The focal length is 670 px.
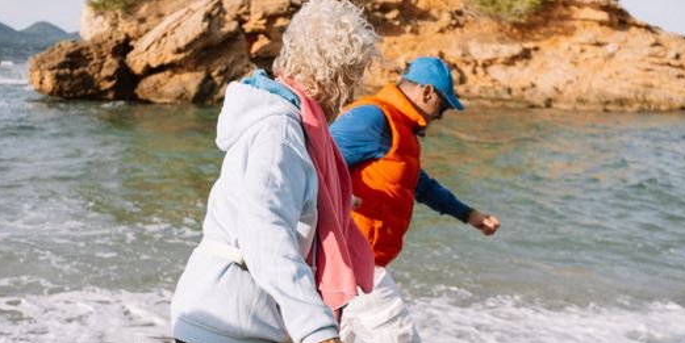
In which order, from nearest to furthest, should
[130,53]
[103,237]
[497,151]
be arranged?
[103,237] → [497,151] → [130,53]

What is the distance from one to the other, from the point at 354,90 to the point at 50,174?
29.6 ft

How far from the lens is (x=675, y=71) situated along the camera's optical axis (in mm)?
25777

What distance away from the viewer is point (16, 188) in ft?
29.3

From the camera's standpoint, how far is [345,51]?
79.1 inches

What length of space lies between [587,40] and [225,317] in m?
26.2

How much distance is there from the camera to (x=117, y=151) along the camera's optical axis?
12.2 meters

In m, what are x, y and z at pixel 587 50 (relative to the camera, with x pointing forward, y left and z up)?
(25.83, -9.30, 4.60)

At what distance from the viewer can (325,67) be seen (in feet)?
6.62

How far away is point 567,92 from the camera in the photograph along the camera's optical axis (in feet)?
82.7

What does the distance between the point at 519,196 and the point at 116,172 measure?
20.0 ft

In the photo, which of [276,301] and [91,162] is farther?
[91,162]

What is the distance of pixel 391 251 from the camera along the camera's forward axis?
3.38 meters

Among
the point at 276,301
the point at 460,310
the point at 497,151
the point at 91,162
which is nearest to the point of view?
the point at 276,301

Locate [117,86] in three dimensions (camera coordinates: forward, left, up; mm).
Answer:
(20338, 6807, 2587)

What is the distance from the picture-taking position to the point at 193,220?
25.4 feet

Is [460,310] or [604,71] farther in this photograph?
[604,71]

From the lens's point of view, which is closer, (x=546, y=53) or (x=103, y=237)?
(x=103, y=237)

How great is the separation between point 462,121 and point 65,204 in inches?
523

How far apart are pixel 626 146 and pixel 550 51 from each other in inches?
415

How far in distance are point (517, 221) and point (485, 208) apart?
0.72 metres

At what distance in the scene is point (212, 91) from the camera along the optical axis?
21080 mm

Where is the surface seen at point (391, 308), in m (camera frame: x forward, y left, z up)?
(3.17, -0.23, -0.64)
